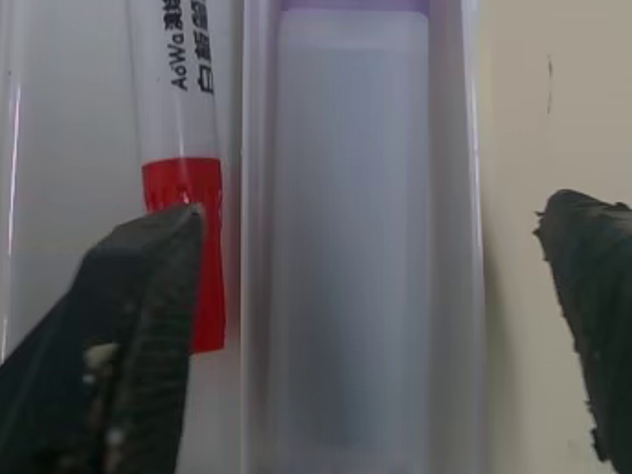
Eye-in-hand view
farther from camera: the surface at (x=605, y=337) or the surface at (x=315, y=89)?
surface at (x=315, y=89)

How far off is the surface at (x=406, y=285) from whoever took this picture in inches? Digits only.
5.0

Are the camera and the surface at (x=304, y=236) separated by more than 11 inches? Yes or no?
no

